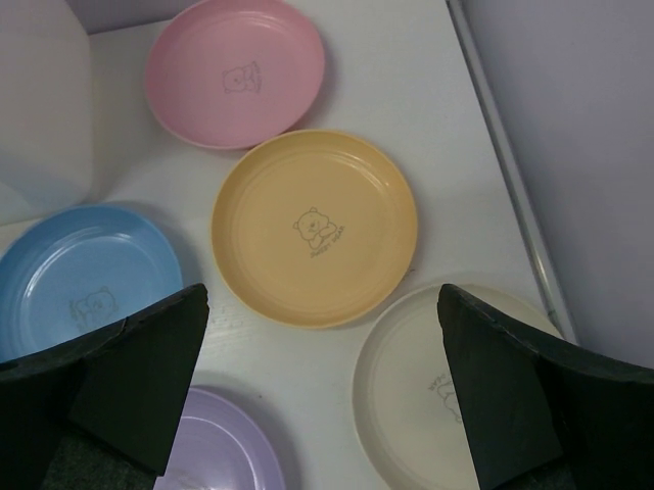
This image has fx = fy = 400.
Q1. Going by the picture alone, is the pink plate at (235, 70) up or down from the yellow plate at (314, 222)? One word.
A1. up

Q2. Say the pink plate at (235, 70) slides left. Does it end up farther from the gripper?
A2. yes

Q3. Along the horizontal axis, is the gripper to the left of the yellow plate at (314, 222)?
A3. no

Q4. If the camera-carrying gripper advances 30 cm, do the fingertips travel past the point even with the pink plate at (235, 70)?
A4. no

